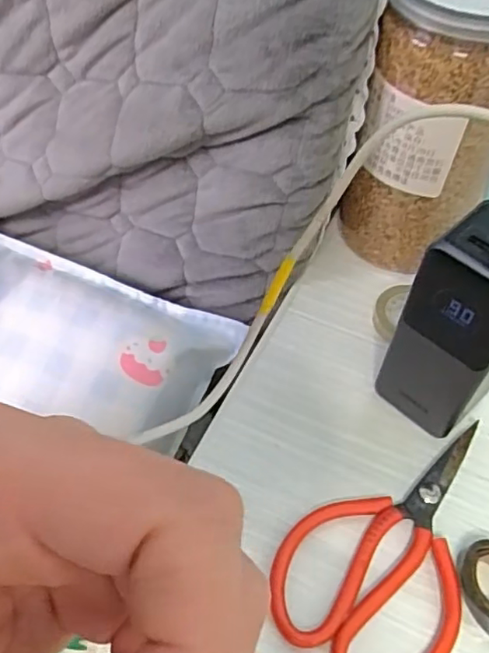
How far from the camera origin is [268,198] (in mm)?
401

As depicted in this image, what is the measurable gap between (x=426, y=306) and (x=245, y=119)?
0.510 feet

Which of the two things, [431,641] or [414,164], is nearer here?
[431,641]

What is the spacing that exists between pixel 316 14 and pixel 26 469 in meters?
0.307

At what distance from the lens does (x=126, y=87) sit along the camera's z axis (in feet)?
1.296

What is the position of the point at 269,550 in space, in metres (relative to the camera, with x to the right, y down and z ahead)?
(0.013, 0.122, 0.319)

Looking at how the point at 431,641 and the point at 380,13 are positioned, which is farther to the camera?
the point at 380,13

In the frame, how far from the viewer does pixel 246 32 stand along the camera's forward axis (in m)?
0.341

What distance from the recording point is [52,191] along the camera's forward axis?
0.449 meters

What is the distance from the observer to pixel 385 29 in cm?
35.7

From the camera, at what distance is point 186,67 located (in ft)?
1.175

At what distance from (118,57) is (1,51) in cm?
9.2

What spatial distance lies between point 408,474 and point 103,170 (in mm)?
280

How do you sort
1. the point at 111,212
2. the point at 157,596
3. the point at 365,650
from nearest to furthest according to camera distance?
1. the point at 157,596
2. the point at 365,650
3. the point at 111,212

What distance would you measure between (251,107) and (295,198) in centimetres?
6.5

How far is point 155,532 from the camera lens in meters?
0.088

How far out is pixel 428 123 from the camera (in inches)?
14.13

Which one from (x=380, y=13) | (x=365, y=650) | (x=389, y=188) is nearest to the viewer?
(x=365, y=650)

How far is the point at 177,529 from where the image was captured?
88 millimetres

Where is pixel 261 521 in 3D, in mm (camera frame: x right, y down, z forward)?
(9, 109, 328)

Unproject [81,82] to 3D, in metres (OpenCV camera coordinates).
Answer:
(-0.110, -0.163, 0.417)

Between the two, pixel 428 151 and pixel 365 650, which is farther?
pixel 428 151

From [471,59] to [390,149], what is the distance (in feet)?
0.223
